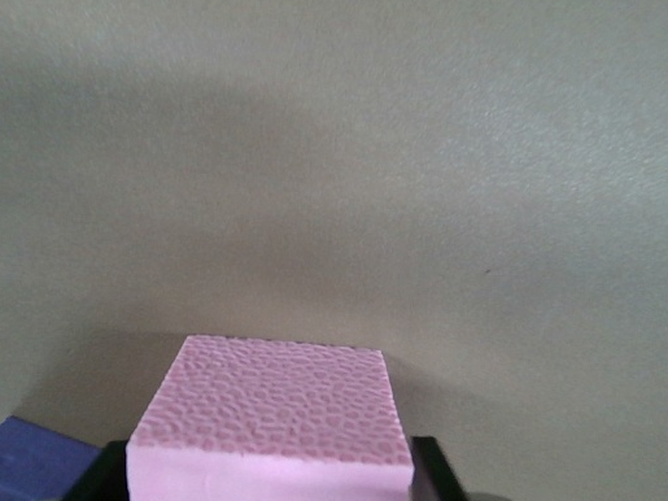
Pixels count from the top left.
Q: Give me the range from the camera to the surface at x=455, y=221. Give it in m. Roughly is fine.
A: 0.15 metres
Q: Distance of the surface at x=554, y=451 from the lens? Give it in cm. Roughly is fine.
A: 17 centimetres
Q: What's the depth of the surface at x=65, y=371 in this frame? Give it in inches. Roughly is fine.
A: 6 inches
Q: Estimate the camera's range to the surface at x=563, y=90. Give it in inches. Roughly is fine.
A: 6 inches
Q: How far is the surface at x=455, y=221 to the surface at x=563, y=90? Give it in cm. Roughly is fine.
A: 5 centimetres
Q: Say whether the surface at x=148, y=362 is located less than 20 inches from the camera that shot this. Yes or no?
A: yes
